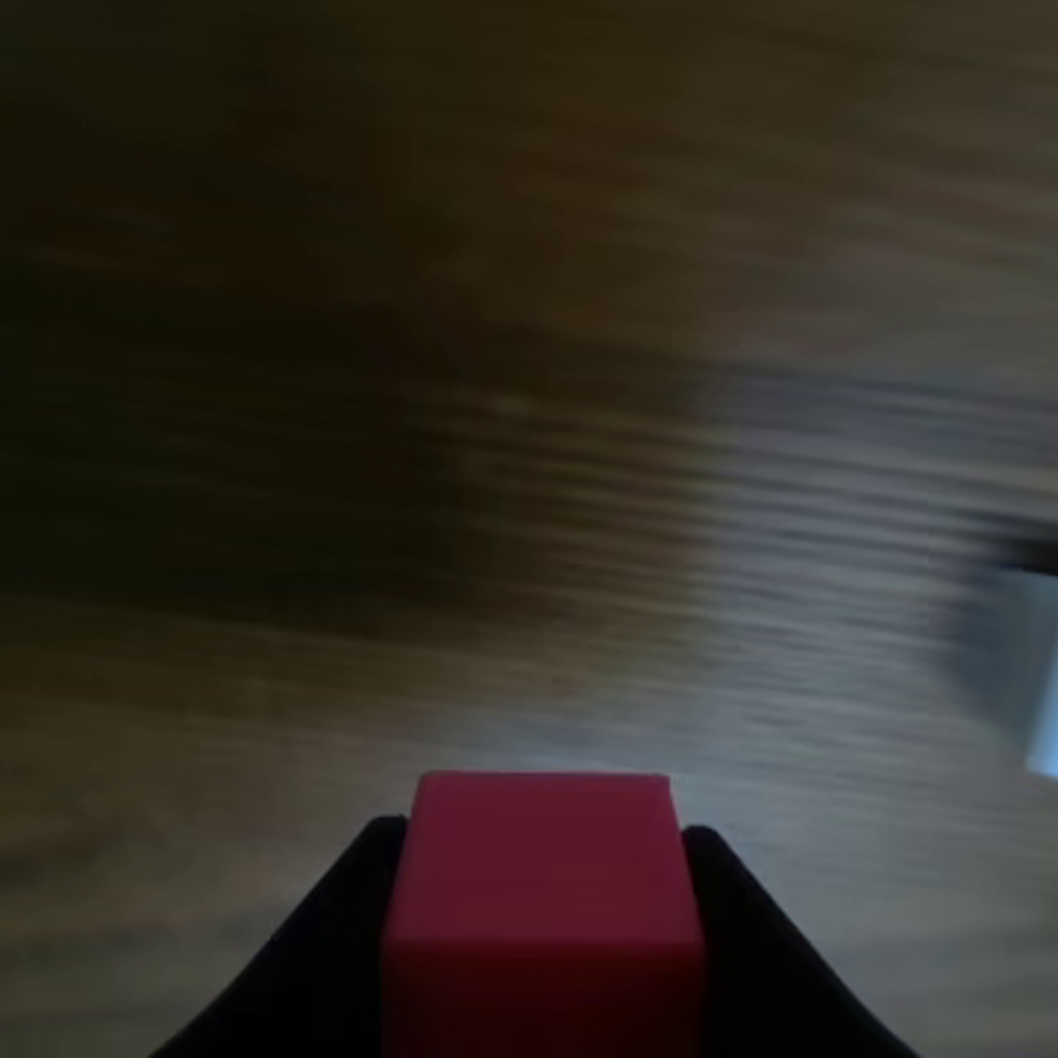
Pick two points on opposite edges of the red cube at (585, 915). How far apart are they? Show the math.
True size ≈ 2.4 cm
Edge pixels: (389, 915), (695, 915)
Size in the image = 695 - 389 = 306 px
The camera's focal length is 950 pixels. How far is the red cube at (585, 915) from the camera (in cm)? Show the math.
Distance from the camera = focal length × true size / size in the image = 950 × 2.4 / 306 = 7.5 cm
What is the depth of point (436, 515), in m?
0.147
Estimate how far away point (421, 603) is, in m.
0.150
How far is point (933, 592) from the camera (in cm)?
15.2
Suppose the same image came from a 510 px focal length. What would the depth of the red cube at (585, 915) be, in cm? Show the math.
Distance from the camera = focal length × true size / size in the image = 510 × 2.4 / 306 = 4.0 cm
